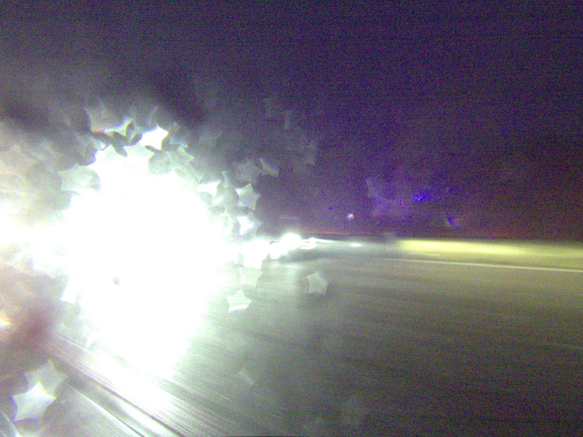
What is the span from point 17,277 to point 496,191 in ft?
81.6

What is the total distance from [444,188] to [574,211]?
52.9 feet

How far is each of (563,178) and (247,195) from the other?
44672mm

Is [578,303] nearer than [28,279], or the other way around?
[578,303]

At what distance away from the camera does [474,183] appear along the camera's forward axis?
2429 centimetres

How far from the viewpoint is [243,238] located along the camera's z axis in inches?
587

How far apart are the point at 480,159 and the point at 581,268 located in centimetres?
1430

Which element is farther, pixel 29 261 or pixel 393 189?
pixel 393 189

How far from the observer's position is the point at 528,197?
22565mm

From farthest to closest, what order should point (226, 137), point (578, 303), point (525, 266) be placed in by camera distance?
point (525, 266) > point (578, 303) > point (226, 137)

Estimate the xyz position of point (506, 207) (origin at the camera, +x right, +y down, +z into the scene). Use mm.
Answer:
(13123, -637, 23246)

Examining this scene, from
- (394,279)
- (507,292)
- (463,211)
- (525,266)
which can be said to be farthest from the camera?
(463,211)

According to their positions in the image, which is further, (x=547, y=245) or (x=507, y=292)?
(x=547, y=245)

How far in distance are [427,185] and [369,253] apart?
1309 cm

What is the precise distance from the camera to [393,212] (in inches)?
1082

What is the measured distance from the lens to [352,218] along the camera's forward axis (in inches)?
1160

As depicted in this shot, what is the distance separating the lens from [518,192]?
22.9 m

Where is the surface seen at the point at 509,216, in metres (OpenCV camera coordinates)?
(13.24, -0.15, 23.15)

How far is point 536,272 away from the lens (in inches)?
406

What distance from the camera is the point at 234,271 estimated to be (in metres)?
10.7

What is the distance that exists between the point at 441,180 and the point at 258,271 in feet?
61.7

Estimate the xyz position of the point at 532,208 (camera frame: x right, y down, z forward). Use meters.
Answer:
(14.10, -0.55, 22.40)

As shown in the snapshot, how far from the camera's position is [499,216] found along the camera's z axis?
23.5 meters
